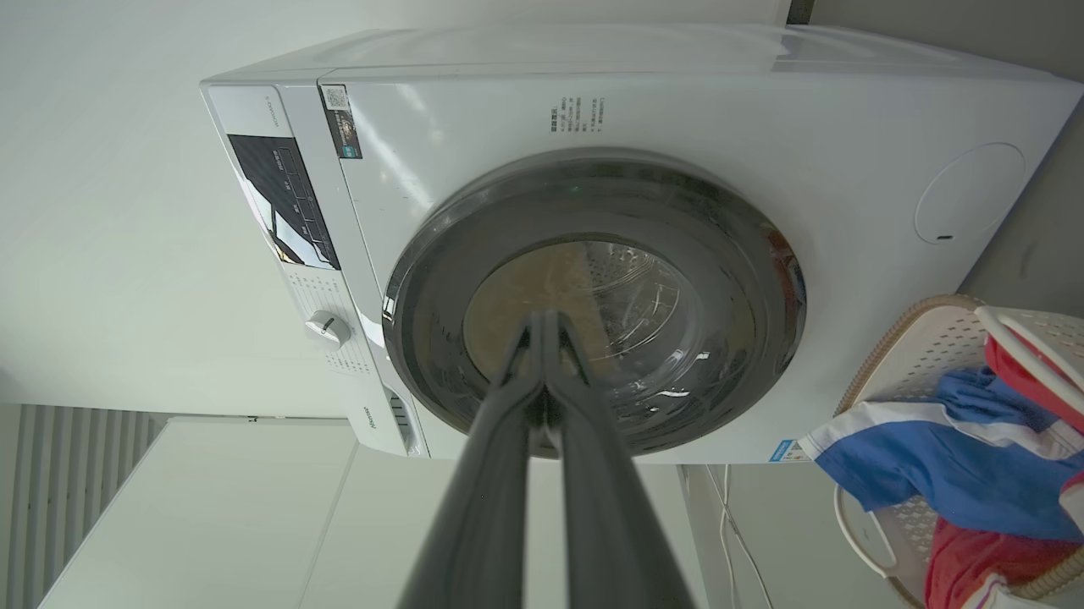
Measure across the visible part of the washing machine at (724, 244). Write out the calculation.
Actual span ≈ 81.6 cm
Edge pixels: (268, 244), (986, 244)
Span in the image = 986 - 268 = 718 px
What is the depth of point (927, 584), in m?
0.39
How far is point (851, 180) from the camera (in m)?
0.40
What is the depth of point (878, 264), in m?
0.46
